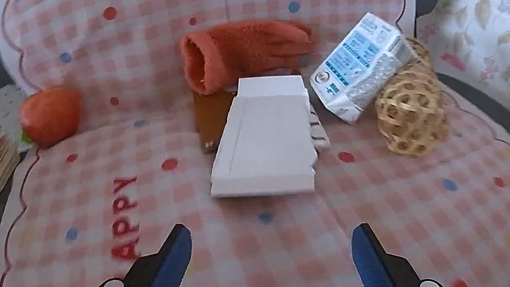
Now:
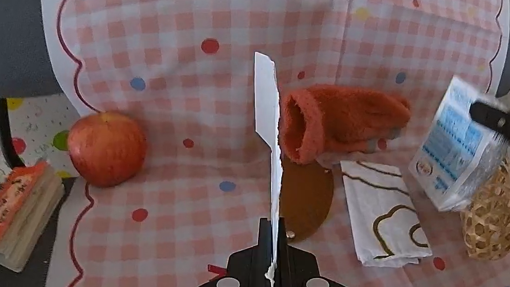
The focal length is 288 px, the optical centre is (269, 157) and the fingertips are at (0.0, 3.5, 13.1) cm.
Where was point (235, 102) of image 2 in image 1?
[140, 54]
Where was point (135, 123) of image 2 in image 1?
[71, 92]
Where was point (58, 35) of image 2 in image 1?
[4, 35]
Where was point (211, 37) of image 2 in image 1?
[109, 6]
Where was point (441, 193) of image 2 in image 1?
[332, 95]
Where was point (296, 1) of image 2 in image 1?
out of view
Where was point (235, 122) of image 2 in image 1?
[144, 72]
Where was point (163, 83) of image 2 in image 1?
[84, 52]
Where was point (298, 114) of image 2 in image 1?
[196, 51]
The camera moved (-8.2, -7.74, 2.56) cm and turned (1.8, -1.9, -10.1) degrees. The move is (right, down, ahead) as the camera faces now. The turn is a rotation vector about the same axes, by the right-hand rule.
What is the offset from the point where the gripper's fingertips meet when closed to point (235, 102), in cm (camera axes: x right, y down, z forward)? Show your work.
Same point in image 1: (140, 54)
Lens distortion: too large to triangulate
Estimated depth ≈ 27.0 cm
Right of the camera = (x - centre x) · depth / focal length = (235 - 269) · 27.0 / 288 = -3.2 cm
Down from the camera = (y - centre y) · depth / focal length = (102 - 157) · 27.0 / 288 = -5.2 cm
From the fingertips = (right, down, depth) - fingertips = (-3.2, -5.2, 27.0) - (0.0, 3.5, 13.1) = (-3.2, -8.7, 13.9) cm
Between the fingers? no
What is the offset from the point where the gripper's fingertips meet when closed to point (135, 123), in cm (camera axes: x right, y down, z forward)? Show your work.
Same point in image 1: (71, 92)
Lens distortion: too large to triangulate
Estimated depth ≈ 26.7 cm
Right of the camera ≈ -13.5 cm
Down from the camera ≈ -3.4 cm
From the fingertips = (right, down, depth) - fingertips = (-13.5, -3.4, 26.7) - (0.0, 3.5, 13.1) = (-13.5, -6.9, 13.6) cm
Between the fingers? no
